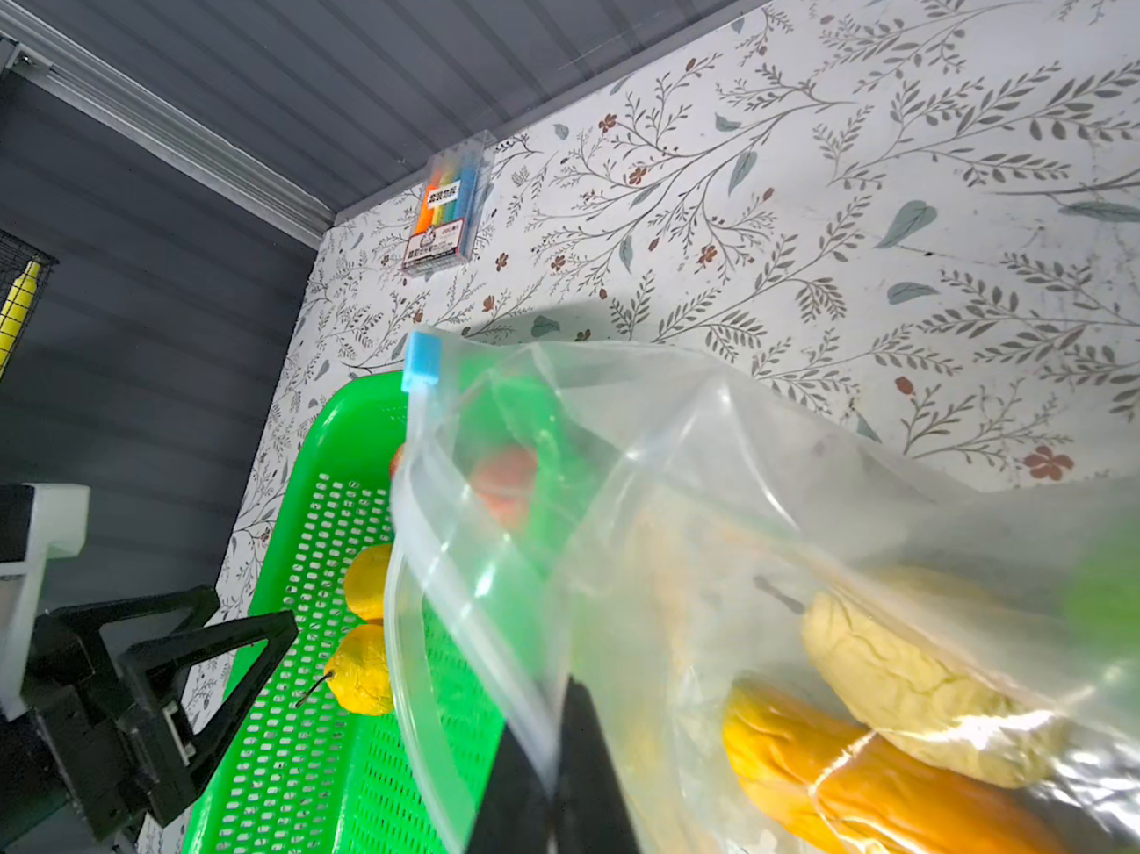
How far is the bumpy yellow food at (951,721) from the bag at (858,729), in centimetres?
3.2 centimetres
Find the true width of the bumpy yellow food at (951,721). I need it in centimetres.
3.1 centimetres
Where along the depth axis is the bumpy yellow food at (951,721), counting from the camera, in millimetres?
191 millimetres
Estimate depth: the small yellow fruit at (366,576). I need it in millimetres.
438 millimetres
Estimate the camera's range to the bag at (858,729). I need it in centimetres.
21.2 centimetres
